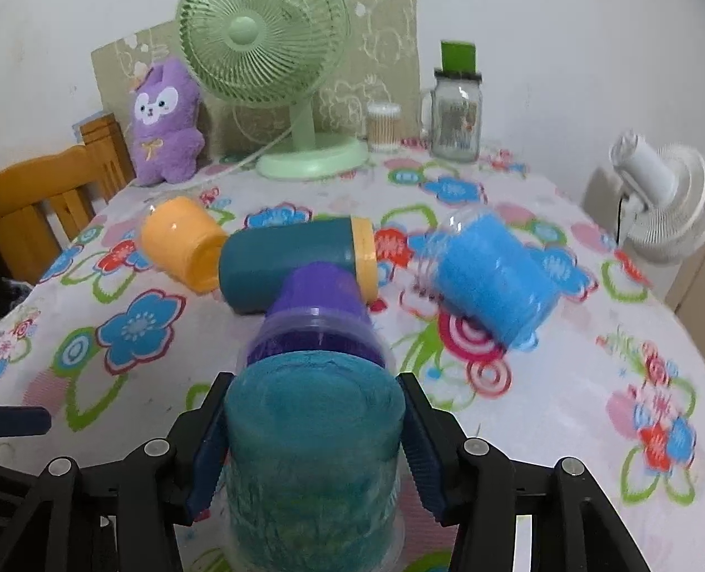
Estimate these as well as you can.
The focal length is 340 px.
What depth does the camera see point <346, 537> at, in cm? 7.9 centimetres
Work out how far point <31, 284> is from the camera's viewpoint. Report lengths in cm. 64.2 centimetres
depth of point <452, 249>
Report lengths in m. 0.210 metres
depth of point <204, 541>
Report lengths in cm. 12.3 centimetres
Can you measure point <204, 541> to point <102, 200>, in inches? 28.7 inches
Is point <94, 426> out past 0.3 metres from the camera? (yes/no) No
